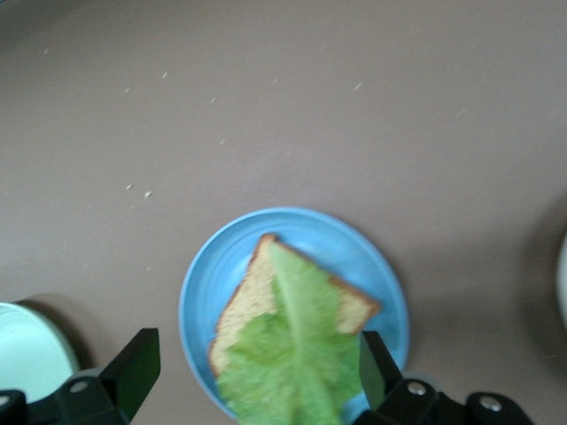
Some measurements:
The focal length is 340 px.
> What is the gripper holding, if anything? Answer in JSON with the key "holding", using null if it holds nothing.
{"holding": null}
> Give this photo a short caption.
Lettuce on bread on a blue plate
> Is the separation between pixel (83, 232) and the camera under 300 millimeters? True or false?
False
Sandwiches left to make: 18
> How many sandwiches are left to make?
There are 18 sandwiches left to make.
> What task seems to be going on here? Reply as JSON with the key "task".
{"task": "making a sandwich"}
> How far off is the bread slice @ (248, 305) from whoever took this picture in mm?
297 millimeters
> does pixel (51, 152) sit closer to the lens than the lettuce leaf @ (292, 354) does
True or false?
False
